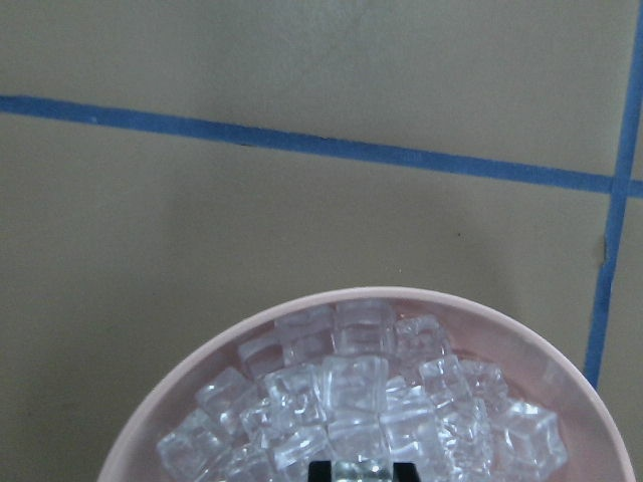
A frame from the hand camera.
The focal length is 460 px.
Find the distance between the spot at pixel (55,334) and the camera. I need it in meters. Roughly is fine. 0.25 meters or so.
Let me know how far beyond the spot at pixel (339,370) the spot at pixel (527,145) sits along the viewing direction. I need it in meters. Roughly is fine. Depth difference is 0.07 meters.
what's the real distance the spot at pixel (190,28) to the spot at pixel (527,145)
I need it in meters. Roughly is fine. Just about 0.19 meters.
Q: distance between the spot at pixel (32,432) and the spot at pixel (614,119)? I need it in meters. Roughly is fine. Looks like 0.36 meters.
